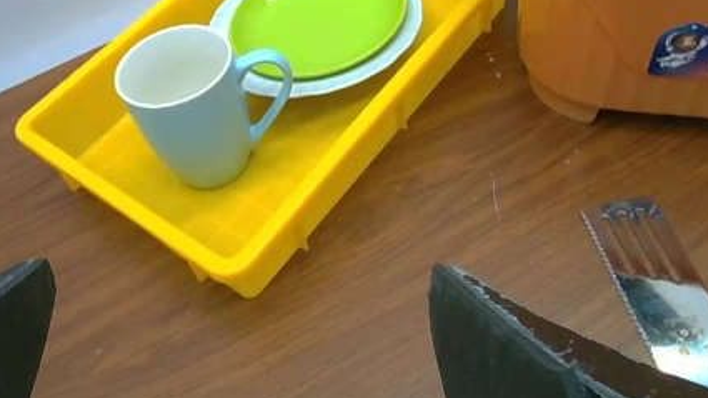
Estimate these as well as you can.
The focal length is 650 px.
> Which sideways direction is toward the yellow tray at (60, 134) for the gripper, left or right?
left
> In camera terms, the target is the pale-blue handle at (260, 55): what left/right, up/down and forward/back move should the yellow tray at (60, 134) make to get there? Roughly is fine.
right 16 cm / up 5 cm / back 9 cm
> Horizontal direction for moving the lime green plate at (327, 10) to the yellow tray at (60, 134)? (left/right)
left
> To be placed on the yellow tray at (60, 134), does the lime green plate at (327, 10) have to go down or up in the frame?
down
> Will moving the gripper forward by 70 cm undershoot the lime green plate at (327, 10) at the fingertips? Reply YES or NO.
NO
